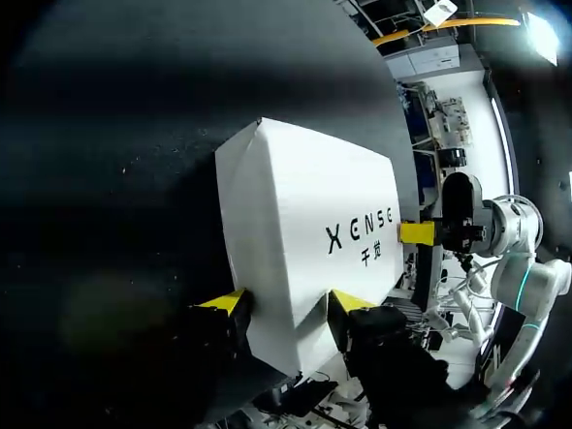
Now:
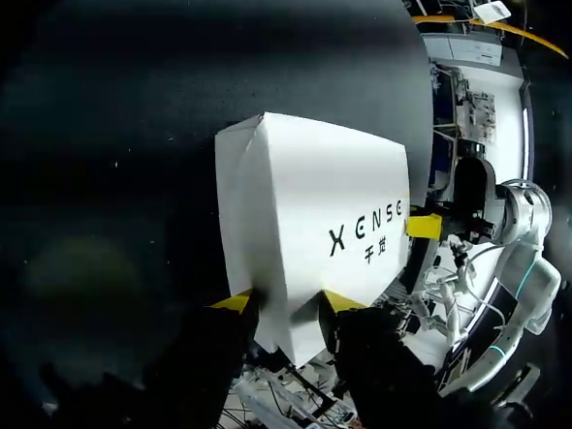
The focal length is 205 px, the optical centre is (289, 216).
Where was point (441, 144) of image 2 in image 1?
[423, 161]
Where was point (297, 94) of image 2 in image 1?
[283, 116]
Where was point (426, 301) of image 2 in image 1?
[442, 315]
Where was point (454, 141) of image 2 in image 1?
[434, 155]
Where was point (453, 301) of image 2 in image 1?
[470, 305]
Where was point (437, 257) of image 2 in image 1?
[443, 270]
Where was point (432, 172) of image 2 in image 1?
[420, 190]
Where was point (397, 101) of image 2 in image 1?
[373, 119]
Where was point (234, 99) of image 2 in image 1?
[228, 120]
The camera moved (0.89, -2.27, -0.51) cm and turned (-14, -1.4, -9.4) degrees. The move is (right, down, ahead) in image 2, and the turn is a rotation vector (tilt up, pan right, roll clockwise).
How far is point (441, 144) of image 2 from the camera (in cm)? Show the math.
Same point in image 1: (423, 161)
Lens distortion: too large to triangulate
Depth by eye: about 306.7 cm
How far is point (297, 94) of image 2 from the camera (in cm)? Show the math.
Same point in image 1: (283, 116)
Lens distortion: too large to triangulate
Depth by eye: about 12.9 cm
